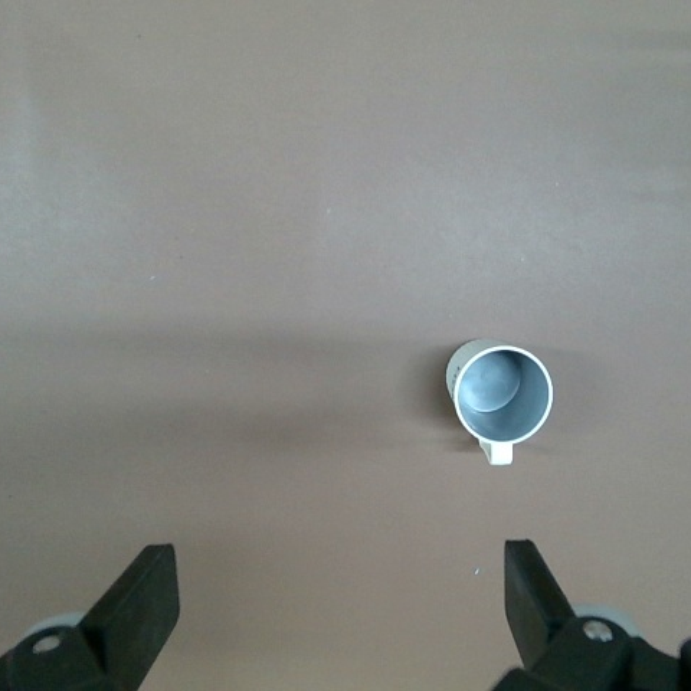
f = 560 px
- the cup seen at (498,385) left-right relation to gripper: Right
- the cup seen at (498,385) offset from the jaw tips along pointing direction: 39 cm
